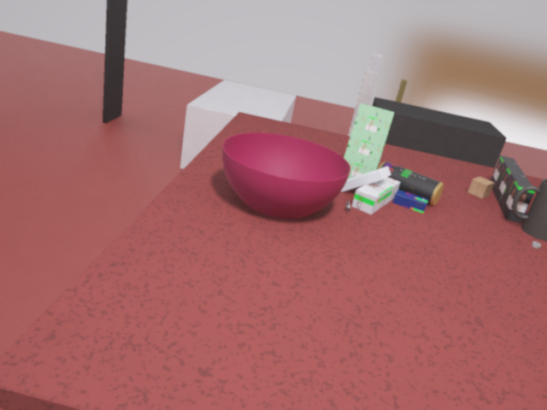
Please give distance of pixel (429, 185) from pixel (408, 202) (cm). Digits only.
6.0

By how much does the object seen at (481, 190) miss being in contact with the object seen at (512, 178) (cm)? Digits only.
1.7

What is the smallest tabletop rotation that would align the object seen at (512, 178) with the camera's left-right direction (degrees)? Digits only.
75

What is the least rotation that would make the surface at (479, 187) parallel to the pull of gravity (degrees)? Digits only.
1

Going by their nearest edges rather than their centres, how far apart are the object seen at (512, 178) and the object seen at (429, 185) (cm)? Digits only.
14.2

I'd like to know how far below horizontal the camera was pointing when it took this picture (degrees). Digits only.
25

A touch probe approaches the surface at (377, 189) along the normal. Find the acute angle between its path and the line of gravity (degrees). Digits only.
0

